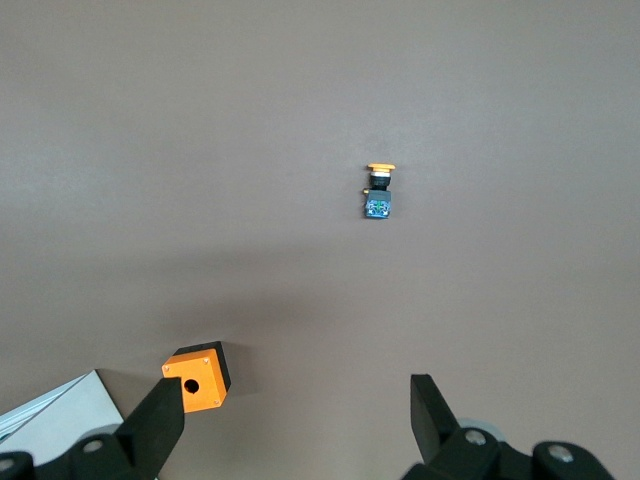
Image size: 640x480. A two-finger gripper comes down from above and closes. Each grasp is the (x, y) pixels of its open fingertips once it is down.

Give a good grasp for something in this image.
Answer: [[358, 189], [395, 192]]

